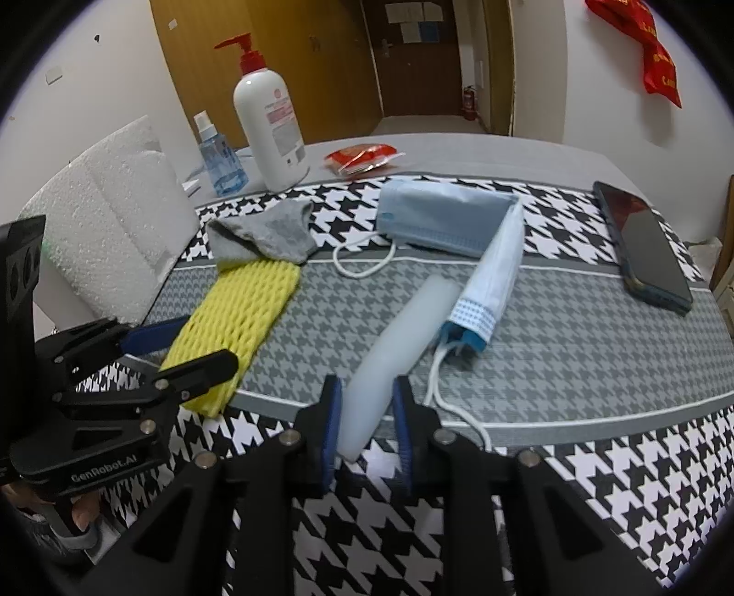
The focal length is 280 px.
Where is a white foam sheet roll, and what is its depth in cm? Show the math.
Pixel: (408, 333)
Opposite edges: (369, 350), (405, 373)
Span in pixels = √((405 − 369)² + (373 − 350)²) = 43 px
Real span ≈ 2.0 cm
Depth = focal length × real span / span in pixels = 280 × 2.0 / 43 = 13.0 cm
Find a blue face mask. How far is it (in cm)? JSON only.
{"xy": [452, 218], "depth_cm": 15.8}
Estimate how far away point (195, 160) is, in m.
1.218
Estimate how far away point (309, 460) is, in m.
0.073
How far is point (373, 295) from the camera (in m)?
0.169
